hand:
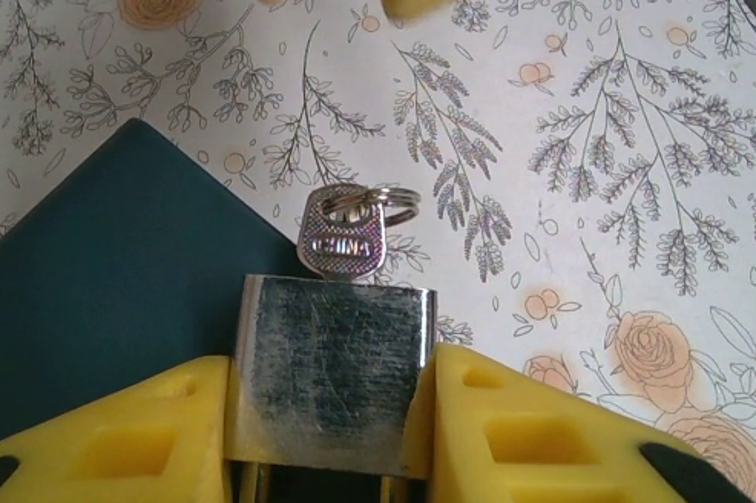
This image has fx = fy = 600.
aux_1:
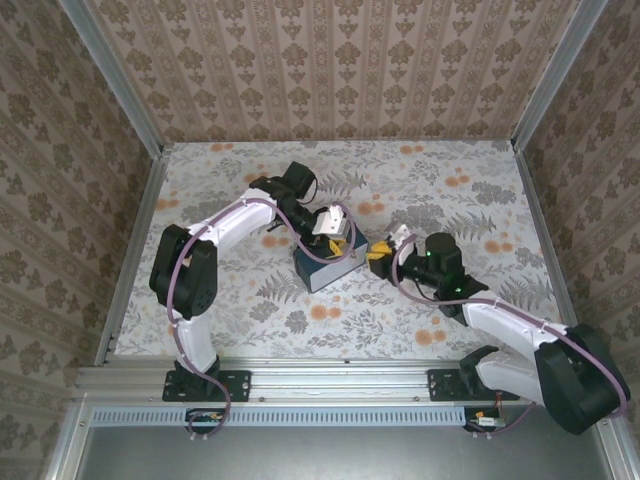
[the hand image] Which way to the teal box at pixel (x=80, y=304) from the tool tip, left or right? For alignment with the teal box at pixel (x=80, y=304), the direction of travel is left.
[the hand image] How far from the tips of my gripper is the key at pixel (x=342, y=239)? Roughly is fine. The gap from the gripper tips to the key at pixel (x=342, y=239) is around 2 centimeters.
